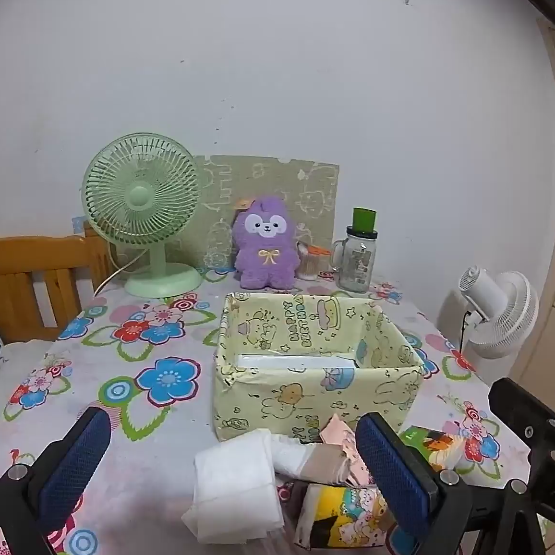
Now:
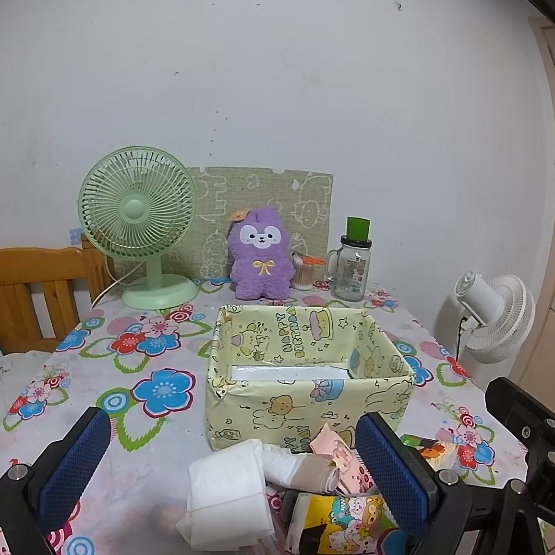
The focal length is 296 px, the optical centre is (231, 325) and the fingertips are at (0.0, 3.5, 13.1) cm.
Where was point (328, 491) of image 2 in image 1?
[338, 482]
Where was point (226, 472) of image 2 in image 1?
[233, 463]
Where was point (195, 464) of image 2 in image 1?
[201, 455]
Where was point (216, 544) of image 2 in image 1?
[223, 537]
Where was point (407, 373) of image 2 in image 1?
[417, 364]
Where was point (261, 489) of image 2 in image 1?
[270, 480]
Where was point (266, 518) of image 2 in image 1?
[276, 510]
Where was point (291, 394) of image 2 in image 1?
[301, 383]
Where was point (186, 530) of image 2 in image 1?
[192, 523]
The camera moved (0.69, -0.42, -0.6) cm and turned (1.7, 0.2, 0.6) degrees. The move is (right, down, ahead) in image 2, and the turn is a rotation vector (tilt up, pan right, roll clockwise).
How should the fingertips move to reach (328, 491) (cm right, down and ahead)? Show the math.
Match in image 1: (338, 482)
Lens distortion: too large to triangulate
Depth by eye ≈ 18.6 cm
Right of the camera ≈ 7.2 cm
Down from the camera ≈ 12.3 cm
Offset = (right, down, depth) − fingertips = (7.2, 12.3, 18.6) − (0.0, 3.5, 13.1) = (7.2, 8.8, 5.5) cm
Between the fingers? no
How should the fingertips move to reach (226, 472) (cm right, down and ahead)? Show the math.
Match in image 1: (233, 463)
Lens distortion: too large to triangulate
Depth by eye ≈ 21.7 cm
Right of the camera ≈ -0.4 cm
Down from the camera ≈ 11.8 cm
Offset = (right, down, depth) − fingertips = (-0.4, 11.8, 21.7) − (0.0, 3.5, 13.1) = (-0.4, 8.3, 8.6) cm
Between the fingers? no
